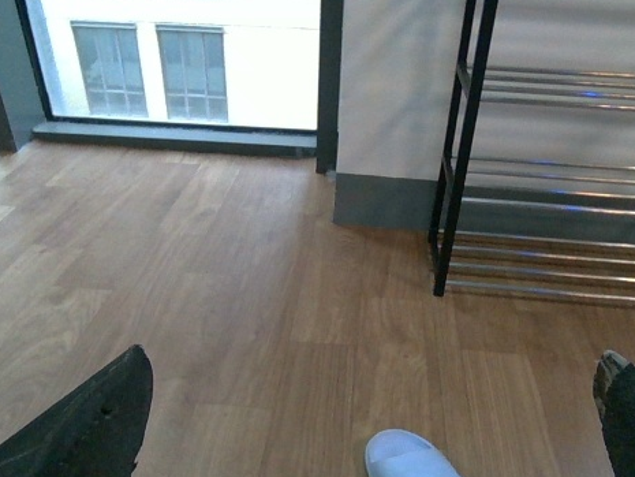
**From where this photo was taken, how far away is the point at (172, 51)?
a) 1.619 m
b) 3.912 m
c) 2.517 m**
a) 1.619 m

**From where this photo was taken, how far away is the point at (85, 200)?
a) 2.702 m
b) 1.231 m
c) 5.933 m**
b) 1.231 m

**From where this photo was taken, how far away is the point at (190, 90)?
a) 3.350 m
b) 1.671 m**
b) 1.671 m

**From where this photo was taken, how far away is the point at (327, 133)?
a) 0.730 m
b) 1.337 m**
b) 1.337 m

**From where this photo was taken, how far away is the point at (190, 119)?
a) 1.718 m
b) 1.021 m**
a) 1.718 m

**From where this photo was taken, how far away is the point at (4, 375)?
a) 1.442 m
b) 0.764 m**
b) 0.764 m

